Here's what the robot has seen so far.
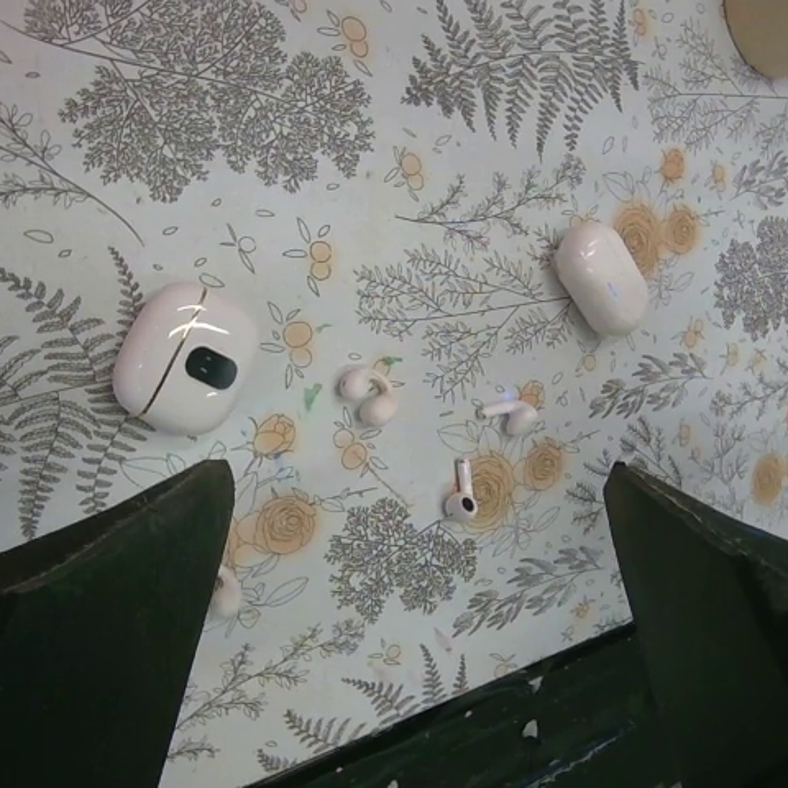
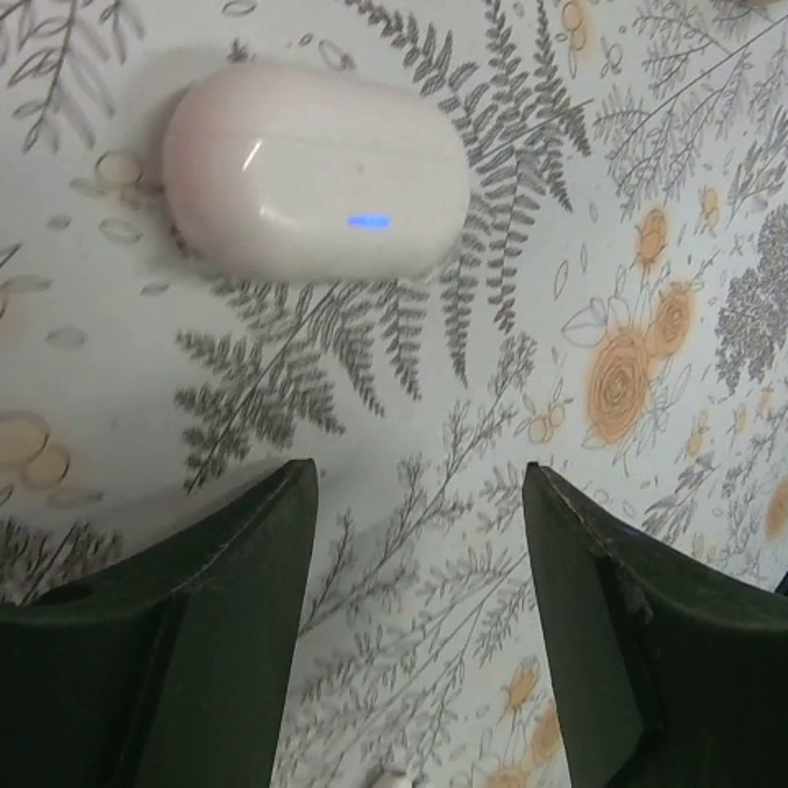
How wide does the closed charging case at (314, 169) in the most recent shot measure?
3.9 cm
